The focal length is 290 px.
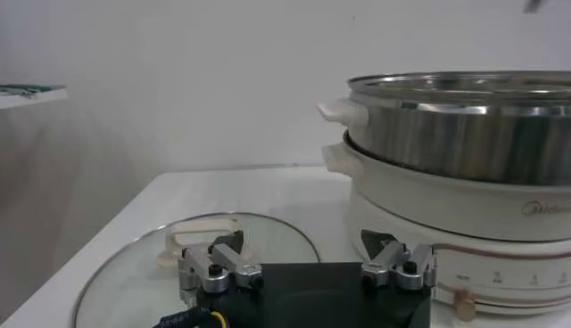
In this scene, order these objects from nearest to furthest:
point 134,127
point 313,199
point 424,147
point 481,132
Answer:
1. point 481,132
2. point 424,147
3. point 313,199
4. point 134,127

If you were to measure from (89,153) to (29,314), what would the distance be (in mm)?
464

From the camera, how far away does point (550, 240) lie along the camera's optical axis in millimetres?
250

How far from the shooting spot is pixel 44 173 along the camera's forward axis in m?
0.711

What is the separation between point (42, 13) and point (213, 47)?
349 millimetres

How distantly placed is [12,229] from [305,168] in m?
0.781

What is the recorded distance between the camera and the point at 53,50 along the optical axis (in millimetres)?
617

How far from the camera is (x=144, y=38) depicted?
0.613 metres

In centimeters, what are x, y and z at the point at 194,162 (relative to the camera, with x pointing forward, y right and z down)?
(71.1, -22.7, -1.0)

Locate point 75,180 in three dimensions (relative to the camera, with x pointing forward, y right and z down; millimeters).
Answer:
(719, -528, 34)

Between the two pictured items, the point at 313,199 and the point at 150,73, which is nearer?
the point at 313,199

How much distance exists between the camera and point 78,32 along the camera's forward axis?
0.607 metres

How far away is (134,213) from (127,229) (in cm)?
5.3

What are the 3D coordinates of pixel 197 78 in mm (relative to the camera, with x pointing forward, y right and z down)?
(644, -200, -194)

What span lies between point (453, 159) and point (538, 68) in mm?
618

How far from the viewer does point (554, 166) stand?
0.224m

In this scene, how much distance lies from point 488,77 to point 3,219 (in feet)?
3.659

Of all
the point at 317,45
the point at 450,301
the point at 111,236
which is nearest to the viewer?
the point at 450,301

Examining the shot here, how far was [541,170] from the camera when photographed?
22.6 cm

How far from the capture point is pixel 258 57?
631mm

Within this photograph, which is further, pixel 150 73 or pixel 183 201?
pixel 150 73

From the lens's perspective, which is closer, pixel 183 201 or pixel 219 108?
pixel 183 201

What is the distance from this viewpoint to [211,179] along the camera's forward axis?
0.656 meters
